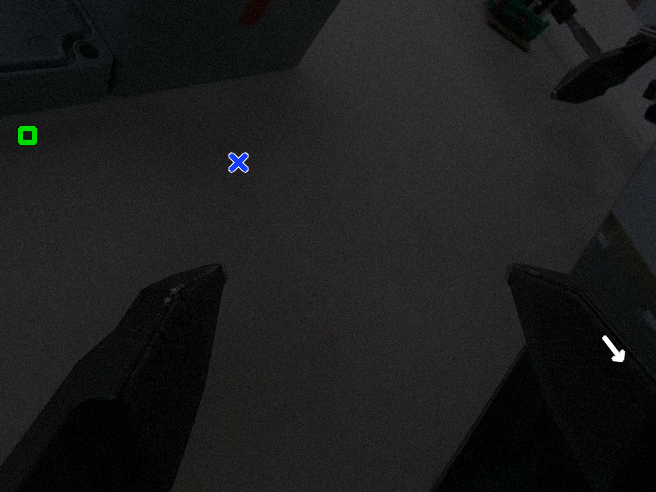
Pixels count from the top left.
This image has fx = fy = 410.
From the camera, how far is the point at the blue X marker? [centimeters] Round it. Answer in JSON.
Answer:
{"estimate_cm": 14}
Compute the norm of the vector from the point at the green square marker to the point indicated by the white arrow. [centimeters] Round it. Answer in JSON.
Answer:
{"estimate_cm": 14}
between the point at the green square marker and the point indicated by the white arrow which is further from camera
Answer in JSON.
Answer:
{"estimate": "point at the green square marker"}
